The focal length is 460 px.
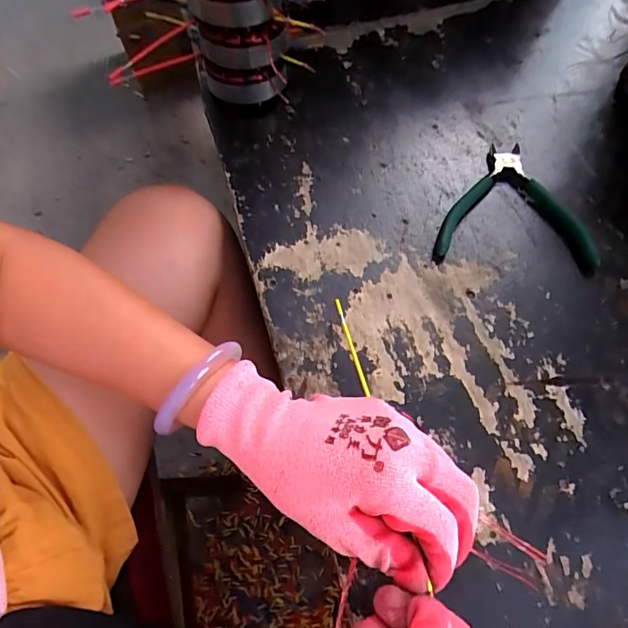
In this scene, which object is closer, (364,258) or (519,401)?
(519,401)

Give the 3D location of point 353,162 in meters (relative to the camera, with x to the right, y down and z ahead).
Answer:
(0.039, -0.150, 0.462)

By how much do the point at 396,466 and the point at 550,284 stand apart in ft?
0.827

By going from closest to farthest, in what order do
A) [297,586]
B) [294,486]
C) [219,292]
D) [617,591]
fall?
[294,486] → [617,591] → [219,292] → [297,586]

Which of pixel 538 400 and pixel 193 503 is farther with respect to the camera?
pixel 193 503

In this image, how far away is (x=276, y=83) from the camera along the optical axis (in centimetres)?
46.5

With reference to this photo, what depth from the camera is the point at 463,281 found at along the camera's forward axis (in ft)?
1.266

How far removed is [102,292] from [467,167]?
35.1cm

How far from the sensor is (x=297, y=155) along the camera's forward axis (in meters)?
0.466

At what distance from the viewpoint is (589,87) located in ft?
1.669

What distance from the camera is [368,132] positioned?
0.482 metres

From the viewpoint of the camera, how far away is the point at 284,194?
0.438 meters

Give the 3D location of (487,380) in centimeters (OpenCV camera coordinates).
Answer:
(12.9, 5.0, 34.1)

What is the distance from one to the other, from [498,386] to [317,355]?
13.5 cm

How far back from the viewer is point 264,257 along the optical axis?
0.398 metres

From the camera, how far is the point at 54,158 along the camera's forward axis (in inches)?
55.50

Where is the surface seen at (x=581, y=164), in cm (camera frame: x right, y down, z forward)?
(26.4, -14.7, 46.1)

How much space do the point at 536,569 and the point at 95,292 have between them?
1.048 ft

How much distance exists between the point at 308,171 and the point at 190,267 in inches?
5.86

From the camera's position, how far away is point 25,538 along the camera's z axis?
1.044 ft

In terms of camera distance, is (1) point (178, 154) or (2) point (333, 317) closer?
(2) point (333, 317)

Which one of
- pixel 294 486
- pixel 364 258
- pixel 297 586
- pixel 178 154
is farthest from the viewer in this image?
pixel 178 154

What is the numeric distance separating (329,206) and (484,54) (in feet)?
0.959
